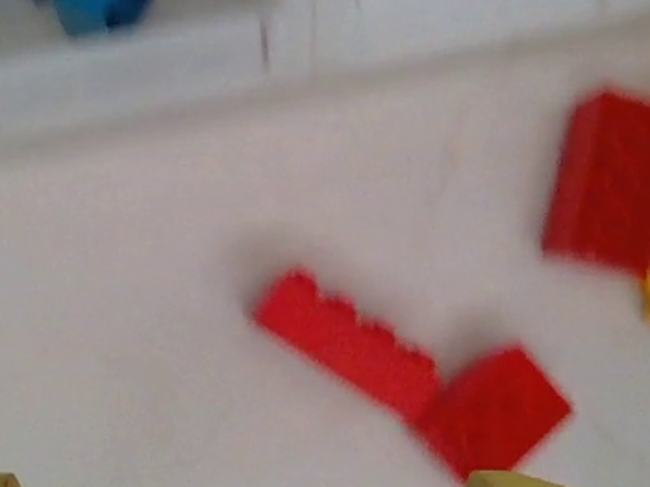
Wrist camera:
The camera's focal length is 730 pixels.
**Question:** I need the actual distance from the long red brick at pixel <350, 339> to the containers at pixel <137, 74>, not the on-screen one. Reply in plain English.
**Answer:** About 11.0 centimetres, straight-line.

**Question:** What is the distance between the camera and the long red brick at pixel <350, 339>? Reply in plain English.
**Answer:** I'd estimate 24.2 centimetres.

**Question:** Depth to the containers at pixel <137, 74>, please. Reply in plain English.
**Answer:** Depth: 22.6 centimetres.

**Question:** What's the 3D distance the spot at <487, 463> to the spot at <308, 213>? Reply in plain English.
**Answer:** My estimate is 10.7 centimetres.

